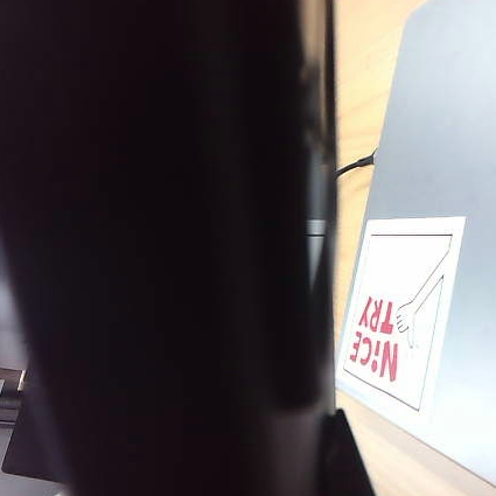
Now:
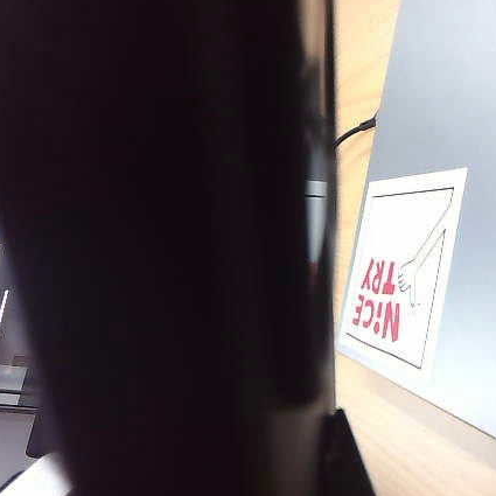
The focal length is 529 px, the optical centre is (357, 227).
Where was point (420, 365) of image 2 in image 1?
[418, 407]
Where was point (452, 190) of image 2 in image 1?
[450, 237]
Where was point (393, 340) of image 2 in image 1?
[391, 379]
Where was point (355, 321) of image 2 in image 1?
[352, 357]
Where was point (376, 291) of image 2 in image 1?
[374, 329]
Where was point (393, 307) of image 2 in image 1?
[391, 347]
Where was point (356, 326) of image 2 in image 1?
[353, 362]
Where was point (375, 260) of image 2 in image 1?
[373, 299]
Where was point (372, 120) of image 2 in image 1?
[371, 158]
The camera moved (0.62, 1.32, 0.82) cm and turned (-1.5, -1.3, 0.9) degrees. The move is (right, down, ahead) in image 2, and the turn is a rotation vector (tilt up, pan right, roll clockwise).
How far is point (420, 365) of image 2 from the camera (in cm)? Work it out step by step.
Same point in image 1: (418, 407)
Lens distortion: small
With the camera's turn undone = (418, 407) rotated by (1.5, 1.3, -0.9) degrees = (432, 391)
Shift in y = 391 − 365 = 26 px
Pixels from centre = 391 − 227 = 164 px
Depth = (focal length × move down − pixels from centre × move ahead) / shift = (529 × 1.32 − 164 × 0.82) / 26 = (698.28 − 134.48) / 26 = 563.8 / 26 = 21.7 cm
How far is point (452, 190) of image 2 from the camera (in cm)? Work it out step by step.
Same point in image 1: (450, 237)
Lens distortion: small
With the camera's turn undone = (450, 237) rotated by (1.5, 1.3, -0.9) degrees = (462, 222)
Shift in y = 222 − 190 = 32 px
Pixels from centre = 222 − 227 = -5 px
Depth = (focal length × move down − pixels from centre × move ahead) / shift = (529 × 1.32 − (-5) × 0.82) / 32 = (698.28 − (-4.1)) / 32 = 702.38 / 32 = 21.9 cm
